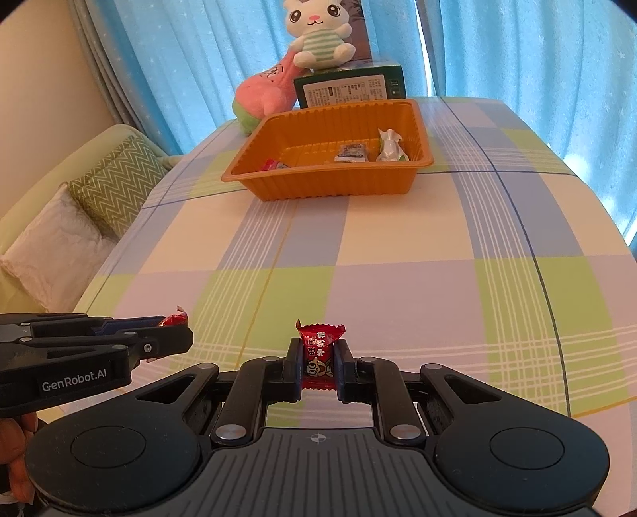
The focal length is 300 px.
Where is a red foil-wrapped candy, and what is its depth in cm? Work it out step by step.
Position in the image: (319, 353)
Edges: (314, 389), (321, 323)
Size in the image = sqrt((321 - 314)^2 + (389 - 323)^2) = 66 px
Real size ≈ 3.2 cm
Distance from the camera = focal length * real size / size in the image = 300 * 3.2 / 66 = 14.5 cm
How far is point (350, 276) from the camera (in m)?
0.297
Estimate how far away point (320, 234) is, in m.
0.348
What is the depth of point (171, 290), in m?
0.343
